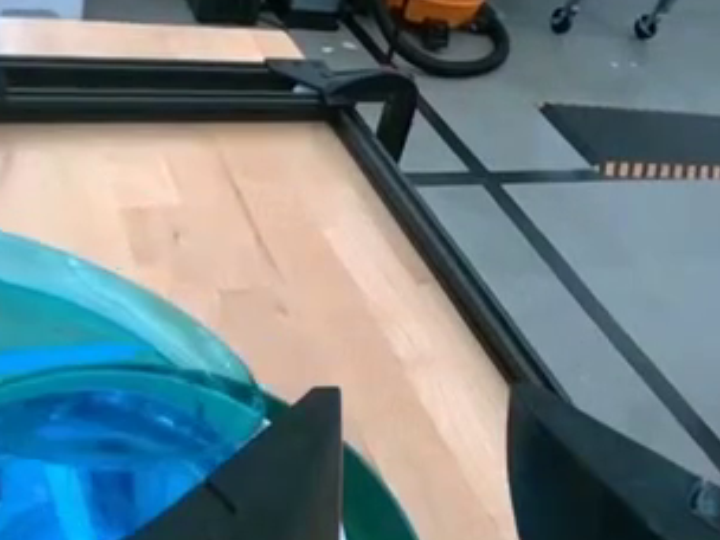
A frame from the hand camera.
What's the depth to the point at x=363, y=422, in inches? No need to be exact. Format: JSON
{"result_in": 17}
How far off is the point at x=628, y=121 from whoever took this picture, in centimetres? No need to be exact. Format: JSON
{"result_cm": 318}
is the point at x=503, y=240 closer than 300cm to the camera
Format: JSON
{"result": true}
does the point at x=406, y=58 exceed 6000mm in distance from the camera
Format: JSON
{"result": false}
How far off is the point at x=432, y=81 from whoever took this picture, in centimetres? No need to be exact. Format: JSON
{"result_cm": 306}
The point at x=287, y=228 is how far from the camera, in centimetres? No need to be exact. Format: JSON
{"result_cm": 57}
